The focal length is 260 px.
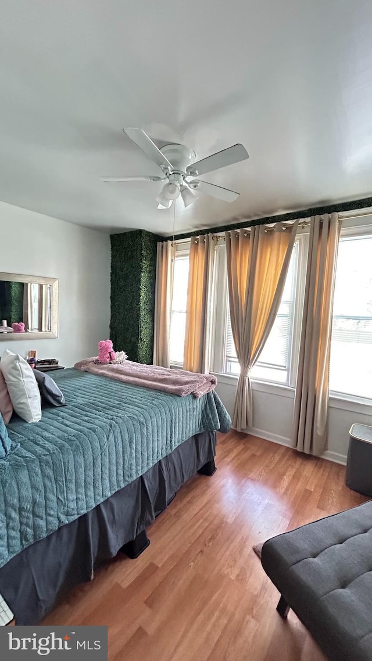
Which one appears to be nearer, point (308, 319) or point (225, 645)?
point (225, 645)

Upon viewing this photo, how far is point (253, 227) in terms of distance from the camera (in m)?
3.13

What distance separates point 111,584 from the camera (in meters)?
1.44

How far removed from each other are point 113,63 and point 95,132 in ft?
1.76

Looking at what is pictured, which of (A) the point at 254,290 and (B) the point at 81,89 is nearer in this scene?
(B) the point at 81,89

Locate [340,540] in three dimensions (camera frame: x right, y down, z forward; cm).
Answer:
(72, 98, 123)

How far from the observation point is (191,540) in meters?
1.73

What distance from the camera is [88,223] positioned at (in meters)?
3.69

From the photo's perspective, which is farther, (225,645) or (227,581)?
(227,581)

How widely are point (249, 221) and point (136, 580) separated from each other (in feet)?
11.5

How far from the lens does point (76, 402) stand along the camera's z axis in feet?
6.31

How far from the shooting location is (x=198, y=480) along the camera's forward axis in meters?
2.39

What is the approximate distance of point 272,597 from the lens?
1.41 metres

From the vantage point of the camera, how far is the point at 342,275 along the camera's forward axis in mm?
2777

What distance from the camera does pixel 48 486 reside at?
46.9 inches

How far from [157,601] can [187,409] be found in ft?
3.53

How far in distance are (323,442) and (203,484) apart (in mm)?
1402

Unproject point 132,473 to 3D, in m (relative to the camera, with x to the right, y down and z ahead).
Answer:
(-0.32, 0.86, 1.60)

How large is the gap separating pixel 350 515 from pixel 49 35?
105 inches

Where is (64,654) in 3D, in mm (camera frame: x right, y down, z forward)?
(-459, 1223, 999)

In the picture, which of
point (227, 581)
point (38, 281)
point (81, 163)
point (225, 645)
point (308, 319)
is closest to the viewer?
point (225, 645)

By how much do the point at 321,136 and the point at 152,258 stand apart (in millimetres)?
2837

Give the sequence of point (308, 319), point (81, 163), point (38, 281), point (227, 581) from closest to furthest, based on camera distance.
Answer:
point (227, 581) → point (81, 163) → point (308, 319) → point (38, 281)
